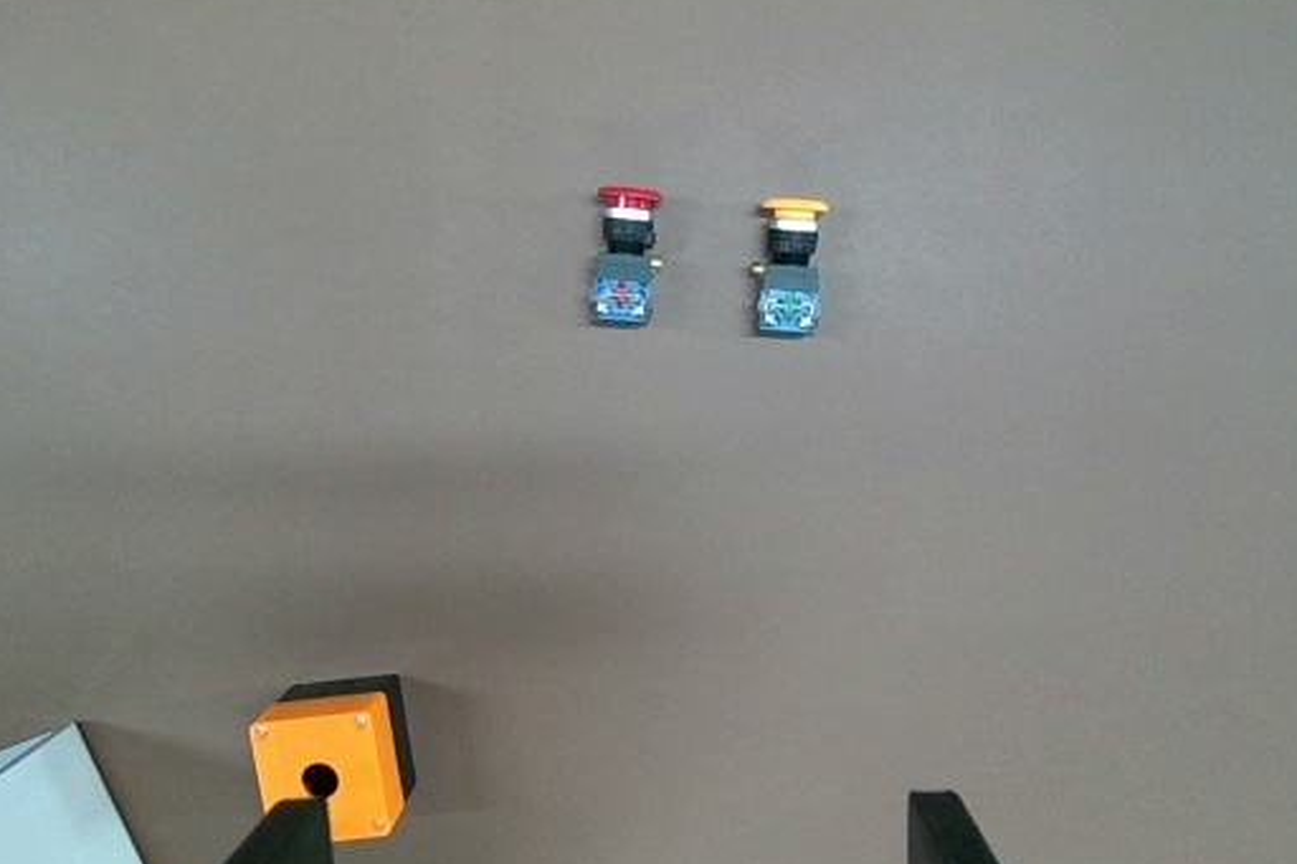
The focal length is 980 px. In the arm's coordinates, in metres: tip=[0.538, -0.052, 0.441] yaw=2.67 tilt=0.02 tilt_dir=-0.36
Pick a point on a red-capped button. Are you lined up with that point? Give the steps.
Red-capped button: pixel (619, 196)
Where the gripper would land: (672, 466)
Gap right in the picture ≈ -0.028 m
Gap up in the picture ≈ 0.160 m
Picture right, in the arm's axes = (cos(yaw), sin(yaw)) = (cos(2.67), sin(2.67)) = (-0.891, 0.454)
Picture up, in the arm's axes = (-sin(yaw), cos(yaw)) = (-0.454, -0.891)
Move = gap right · picture right + gap up · picture up = -0.028 · (-0.891, 0.454) + 0.160 · (-0.454, -0.891) = (-0.048, -0.155) m
New position = tip + move = (0.538, -0.052) + (-0.048, -0.155) = (0.490, -0.207) m
Length of the move = √((-0.048)² + (-0.155)²) = 0.162 m
Lined up (within 0.02 m)? 0.162 ≥ 0.02, so no
